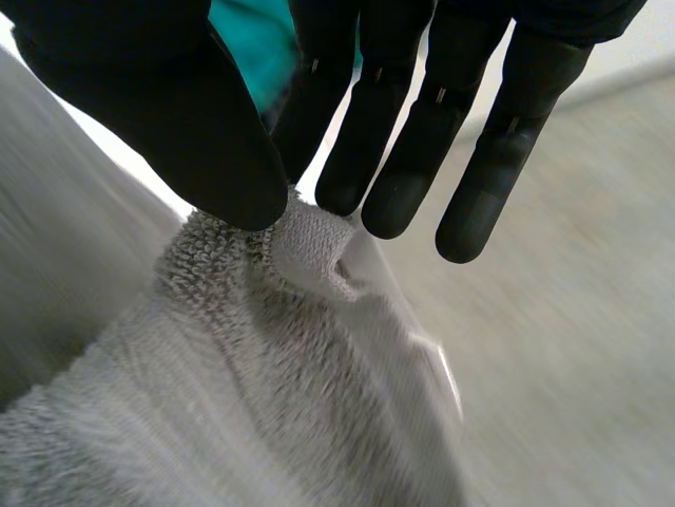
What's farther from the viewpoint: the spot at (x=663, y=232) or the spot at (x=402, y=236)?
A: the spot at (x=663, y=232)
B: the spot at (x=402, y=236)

B

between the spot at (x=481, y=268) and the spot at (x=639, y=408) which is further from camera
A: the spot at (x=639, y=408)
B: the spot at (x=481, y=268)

B

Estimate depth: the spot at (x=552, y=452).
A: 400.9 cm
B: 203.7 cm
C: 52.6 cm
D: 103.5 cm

C

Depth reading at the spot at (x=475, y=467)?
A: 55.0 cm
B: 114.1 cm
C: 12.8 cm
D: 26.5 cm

A

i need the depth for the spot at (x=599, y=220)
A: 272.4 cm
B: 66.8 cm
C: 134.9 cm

B

